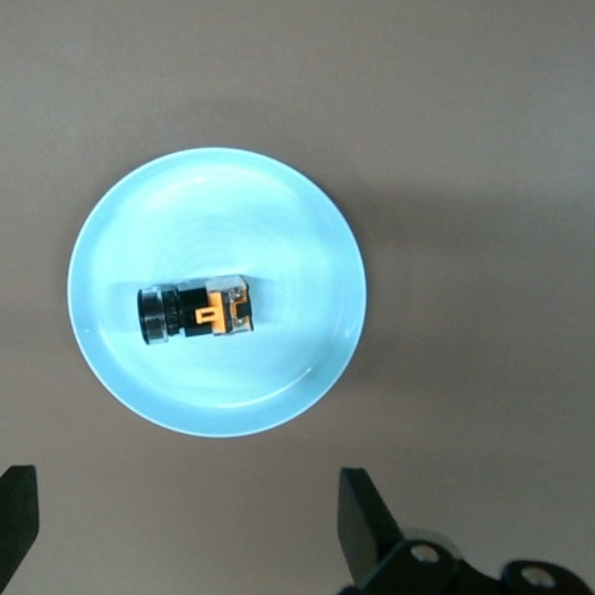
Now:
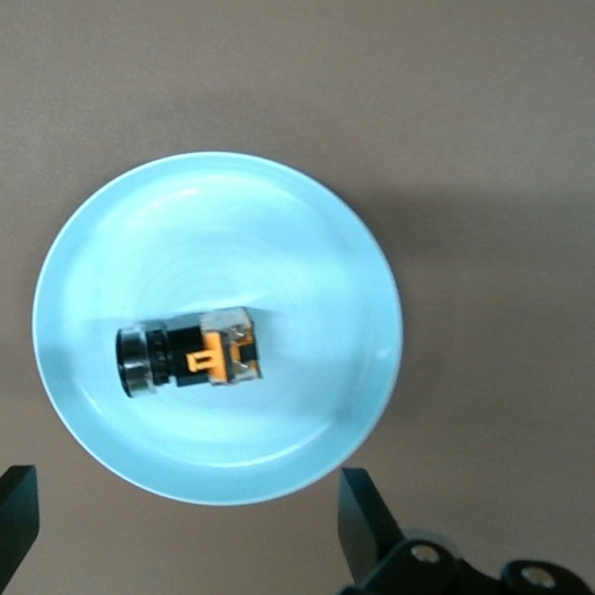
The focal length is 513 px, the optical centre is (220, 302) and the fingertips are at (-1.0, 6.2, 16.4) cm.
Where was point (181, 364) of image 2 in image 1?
[190, 317]
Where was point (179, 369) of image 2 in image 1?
[188, 322]
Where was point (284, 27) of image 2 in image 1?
[280, 47]
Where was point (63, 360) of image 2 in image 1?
[92, 315]
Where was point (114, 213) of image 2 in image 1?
[136, 195]
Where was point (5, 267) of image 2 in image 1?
[44, 237]
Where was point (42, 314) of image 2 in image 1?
[76, 276]
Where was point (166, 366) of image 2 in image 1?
[178, 319]
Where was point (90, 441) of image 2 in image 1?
[112, 383]
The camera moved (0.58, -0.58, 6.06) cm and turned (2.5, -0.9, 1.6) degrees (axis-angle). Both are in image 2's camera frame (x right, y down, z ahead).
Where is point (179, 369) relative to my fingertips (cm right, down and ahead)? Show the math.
Same point in image 1: (188, 322)
Lens distortion: small
Without the rotation = (188, 322) rotated by (-2.5, 0.9, -1.6) degrees = (197, 345)
Disparity in y = 345 − 369 = -24 px
Pixels from centre = 345 − 302 = 43 px
Depth = (focal length × move down − pixels from centre × move ahead) / disparity = (513 × (-0.58) − 43 × 6.06) / (-24) = (-297.54 − 260.58) / (-24) = -558.12 / (-24) = 23.3 cm
Right of the camera = (x − centre x) × depth / focal length = (179 − 220) × 23.3 / 513 = -1.9 cm
Down from the camera = (y − centre y) × depth / focal length = (369 − 302) × 23.3 / 513 = 3.0 cm
From the fingertips = (right, down, depth) − fingertips = (-1.9, 3.0, 23.3) − (-1.0, 6.2, 16.4) = (-0.9, -3.2, 6.9) cm
Between the fingers? no
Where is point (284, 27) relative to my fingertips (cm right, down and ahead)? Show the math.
Same point in image 1: (280, 47)
Lens distortion: small
Without the rotation = (280, 47) rotated by (-2.5, 0.9, -1.6) degrees = (280, 72)
Disparity in y = 72 − 27 = 45 px
Pixels from centre = 72 − 302 = -230 px
Depth = (focal length × move down − pixels from centre × move ahead) / disparity = (513 × (-0.58) − (-230) × 6.06) / 45 = (-297.54 − (-1393.8)) / 45 = 1096.26 / 45 = 24.4 cm
Right of the camera = (x − centre x) × depth / focal length = (284 − 220) × 24.4 / 513 = 3.0 cm
Down from the camera = (y − centre y) × depth / focal length = (27 − 302) × 24.4 / 513 = -13.1 cm
From the fingertips = (right, down, depth) − fingertips = (3.0, -13.1, 24.4) − (-1.0, 6.2, 16.4) = (4.0, -19.3, 8.0) cm
Between the fingers? no
